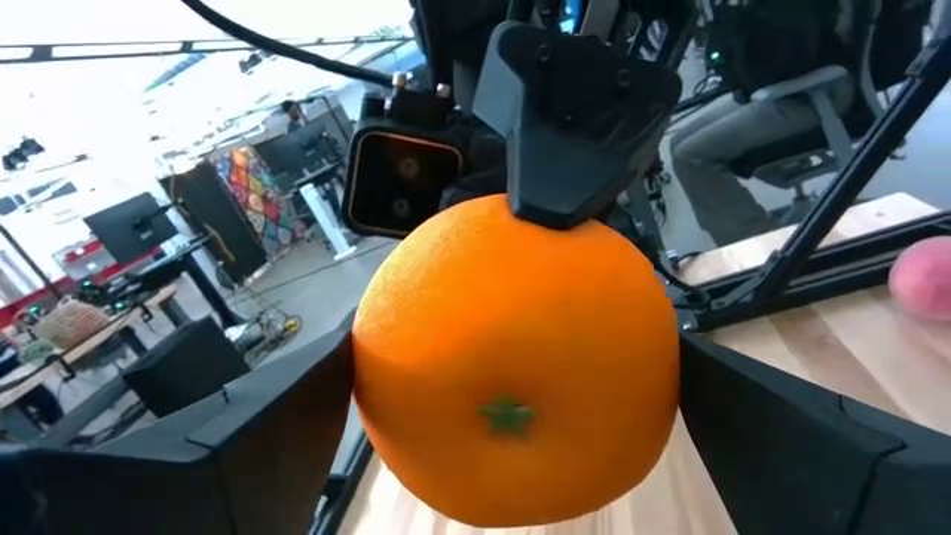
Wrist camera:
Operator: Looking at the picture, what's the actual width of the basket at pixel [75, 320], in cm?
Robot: 30.5 cm
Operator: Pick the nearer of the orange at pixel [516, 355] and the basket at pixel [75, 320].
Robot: The orange
